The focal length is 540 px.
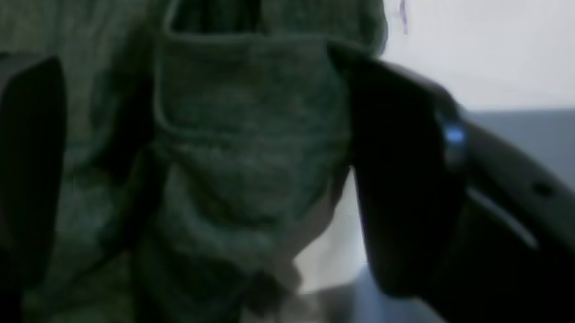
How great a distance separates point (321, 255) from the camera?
134 mm

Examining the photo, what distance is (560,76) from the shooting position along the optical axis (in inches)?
4.27

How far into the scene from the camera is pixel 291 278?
139 mm

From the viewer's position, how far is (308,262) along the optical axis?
0.136 m

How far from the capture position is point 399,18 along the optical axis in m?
0.104

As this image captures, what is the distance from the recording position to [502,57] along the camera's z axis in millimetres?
110

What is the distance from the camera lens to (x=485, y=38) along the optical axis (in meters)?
0.110

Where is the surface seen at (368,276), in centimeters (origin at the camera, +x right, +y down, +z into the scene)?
(1.8, 2.7, 13.2)

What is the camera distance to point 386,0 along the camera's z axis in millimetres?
102

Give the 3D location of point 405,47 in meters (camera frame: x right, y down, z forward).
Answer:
(0.021, -0.021, 0.104)
